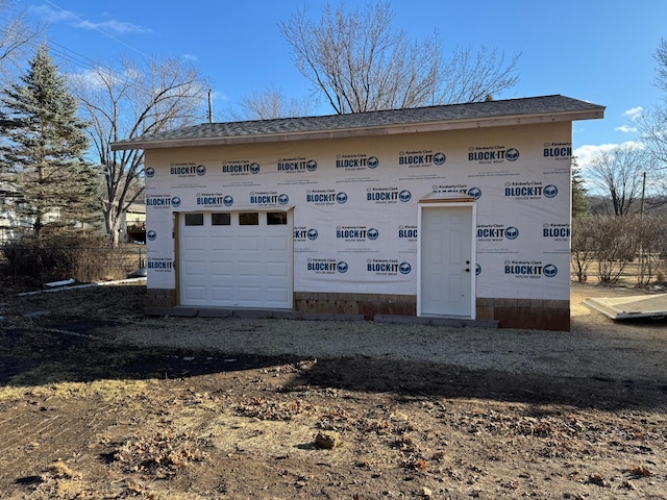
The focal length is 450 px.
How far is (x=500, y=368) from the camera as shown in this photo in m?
5.61

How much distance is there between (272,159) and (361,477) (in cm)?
716

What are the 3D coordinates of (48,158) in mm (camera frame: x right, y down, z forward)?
(-12138, -3883, 19312)

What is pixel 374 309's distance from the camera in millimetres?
8727

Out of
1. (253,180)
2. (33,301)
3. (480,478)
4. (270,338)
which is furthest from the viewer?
(33,301)

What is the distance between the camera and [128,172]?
3159cm

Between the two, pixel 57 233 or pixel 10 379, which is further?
pixel 57 233

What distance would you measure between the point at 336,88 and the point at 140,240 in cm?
2742

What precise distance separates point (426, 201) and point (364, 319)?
2535 mm

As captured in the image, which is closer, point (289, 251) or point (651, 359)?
point (651, 359)

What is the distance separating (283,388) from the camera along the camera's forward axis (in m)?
4.91

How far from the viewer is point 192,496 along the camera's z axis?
279 cm

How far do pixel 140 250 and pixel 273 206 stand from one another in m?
11.3

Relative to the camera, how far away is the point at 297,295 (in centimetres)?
911

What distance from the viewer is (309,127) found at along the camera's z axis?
28.9ft

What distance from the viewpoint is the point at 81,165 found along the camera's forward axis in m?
20.5

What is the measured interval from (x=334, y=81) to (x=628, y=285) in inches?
627

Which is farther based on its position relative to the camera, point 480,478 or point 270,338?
point 270,338

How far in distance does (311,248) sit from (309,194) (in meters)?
1.08

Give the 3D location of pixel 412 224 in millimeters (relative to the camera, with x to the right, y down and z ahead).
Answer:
(1471, -477, 8477)

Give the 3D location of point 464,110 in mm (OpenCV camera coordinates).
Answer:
(2476, -2634, 8586)

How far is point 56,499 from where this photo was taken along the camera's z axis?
9.03 feet

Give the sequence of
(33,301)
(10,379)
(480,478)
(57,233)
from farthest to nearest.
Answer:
(57,233) → (33,301) → (10,379) → (480,478)
